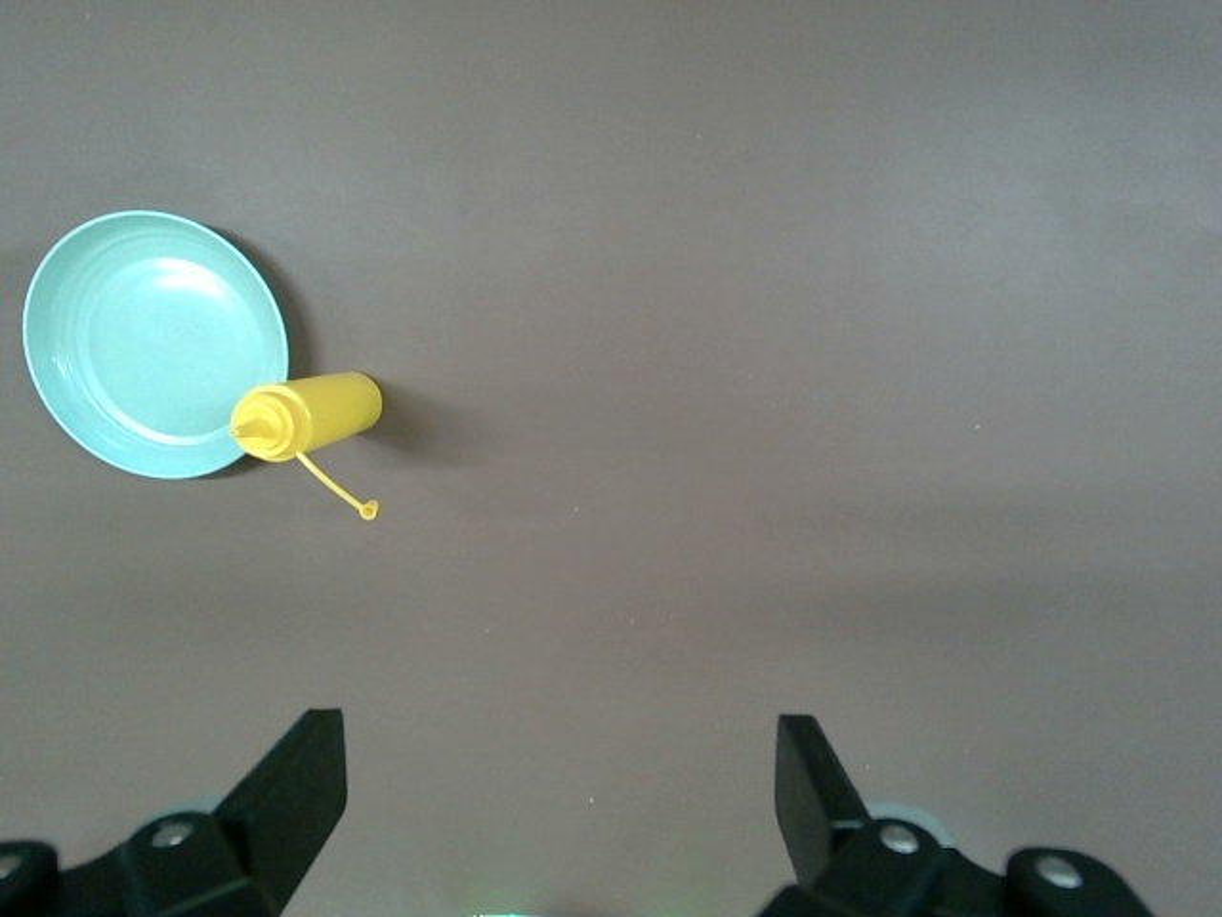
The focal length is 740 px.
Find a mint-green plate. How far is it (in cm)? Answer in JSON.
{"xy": [155, 325], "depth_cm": 56.7}
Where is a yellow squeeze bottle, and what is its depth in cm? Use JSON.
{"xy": [281, 421], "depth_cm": 43.1}
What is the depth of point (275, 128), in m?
0.544
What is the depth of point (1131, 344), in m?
0.563
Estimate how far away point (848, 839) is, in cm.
10.8
